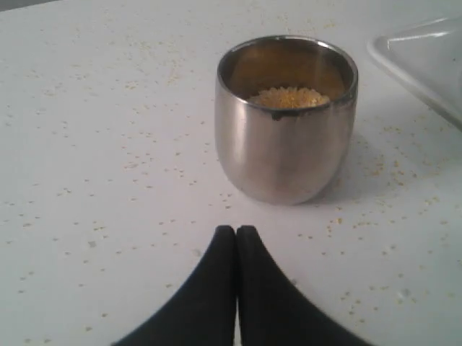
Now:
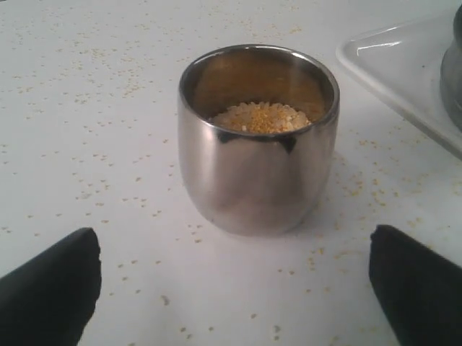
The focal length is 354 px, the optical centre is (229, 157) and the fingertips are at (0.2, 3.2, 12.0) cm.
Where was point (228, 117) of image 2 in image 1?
[259, 99]
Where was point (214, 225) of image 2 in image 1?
[243, 193]
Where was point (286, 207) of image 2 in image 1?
[306, 177]
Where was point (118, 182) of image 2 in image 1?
[160, 156]
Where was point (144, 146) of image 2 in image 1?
[184, 126]
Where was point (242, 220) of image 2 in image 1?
[268, 188]
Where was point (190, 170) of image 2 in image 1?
[224, 142]
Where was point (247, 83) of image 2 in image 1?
[277, 71]
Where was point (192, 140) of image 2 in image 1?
[226, 116]
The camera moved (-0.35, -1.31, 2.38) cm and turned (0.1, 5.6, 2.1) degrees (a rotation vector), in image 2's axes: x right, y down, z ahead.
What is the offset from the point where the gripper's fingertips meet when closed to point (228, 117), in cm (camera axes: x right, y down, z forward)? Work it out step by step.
In image 1: (259, 99)
Lens distortion: small
Without the rotation = (259, 99) rotated by (-0.1, -5.6, -2.1) degrees = (222, 99)
Disparity in y = 99 - 117 = -18 px
Pixels from centre = 99 - 157 = -58 px
Depth = (focal length · move down - pixels from centre · move ahead) / disparity = (354 · (-1.31) - (-58) · 2.38) / (-18) = (-463.74 - (-138.04)) / (-18) = -325.7 / (-18) = 18.1 cm
Right of the camera = (x - centre x) · depth / focal length = (228 - 229) · 18.1 / 354 = -0.1 cm
Down from the camera = (y - centre y) · depth / focal length = (117 - 157) · 18.1 / 354 = -2.0 cm
Offset = (right, down, depth) - fingertips = (-0.1, -2.0, 18.1) - (0.2, 3.2, 12.0) = (-0.3, -5.2, 6.1) cm
Between the fingers? no
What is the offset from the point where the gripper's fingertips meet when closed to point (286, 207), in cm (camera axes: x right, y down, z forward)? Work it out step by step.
In image 1: (306, 177)
Lens distortion: small
Without the rotation = (306, 177) rotated by (-0.1, -5.6, -2.1) degrees = (271, 175)
Disparity in y = 175 - 207 = -32 px
Pixels from centre = 175 - 157 = 18 px
Depth = (focal length · move down - pixels from centre · move ahead) / disparity = (354 · (-1.31) - 18 · 2.38) / (-32) = (-463.74 - 42.84) / (-32) = -506.58 / (-32) = 15.8 cm
Right of the camera = (x - centre x) · depth / focal length = (286 - 229) · 15.8 / 354 = 2.5 cm
Down from the camera = (y - centre y) · depth / focal length = (207 - 157) · 15.8 / 354 = 2.2 cm
Offset = (right, down, depth) - fingertips = (2.5, 2.2, 15.8) - (0.2, 3.2, 12.0) = (2.3, -1.0, 3.8) cm
Between the fingers? no
